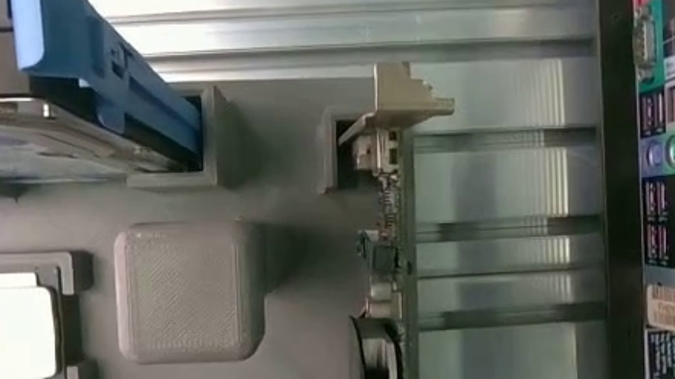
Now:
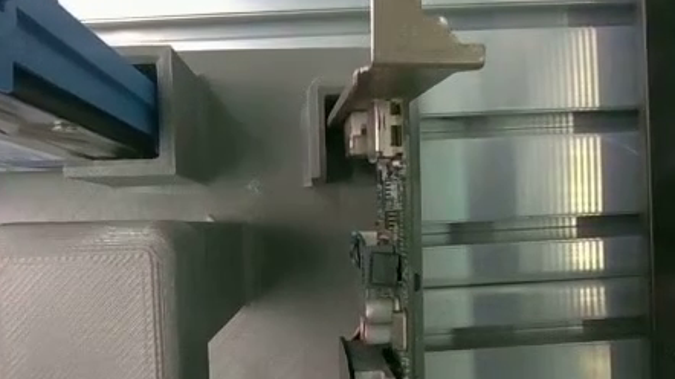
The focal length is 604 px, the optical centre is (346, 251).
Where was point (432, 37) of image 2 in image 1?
[419, 93]
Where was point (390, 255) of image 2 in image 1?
[388, 249]
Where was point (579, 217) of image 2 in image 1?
[549, 218]
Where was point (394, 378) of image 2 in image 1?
[393, 343]
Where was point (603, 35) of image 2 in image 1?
[568, 65]
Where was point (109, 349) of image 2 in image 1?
[207, 305]
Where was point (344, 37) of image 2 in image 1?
[350, 67]
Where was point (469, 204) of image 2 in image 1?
[456, 207]
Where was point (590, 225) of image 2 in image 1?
[558, 224]
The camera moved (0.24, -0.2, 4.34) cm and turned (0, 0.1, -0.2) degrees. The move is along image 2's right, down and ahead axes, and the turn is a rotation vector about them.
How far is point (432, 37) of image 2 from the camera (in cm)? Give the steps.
In image 1: (419, 93)
Lens distortion: small
Corrected for the turn = (419, 93) rotated by (0, -0.1, 0.2) degrees = (418, 93)
Shift in y = 93 - 37 = 56 px
Pixels from centre = 93 - 251 = -158 px
Depth = (focal length × move down - pixels from centre × move ahead) / shift = (604 × (-0.2) - (-158) × 4.34) / 56 = (-120.8 - (-685.72)) / 56 = 564.92 / 56 = 10.1 cm
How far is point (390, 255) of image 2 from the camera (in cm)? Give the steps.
In image 1: (388, 249)
Lens distortion: small
Corrected for the turn = (388, 249) rotated by (0, -0.1, 0.2) degrees = (387, 249)
Shift in y = 249 - 255 = -6 px, too small to triangulate
Estimated depth ≈ 14.6 cm
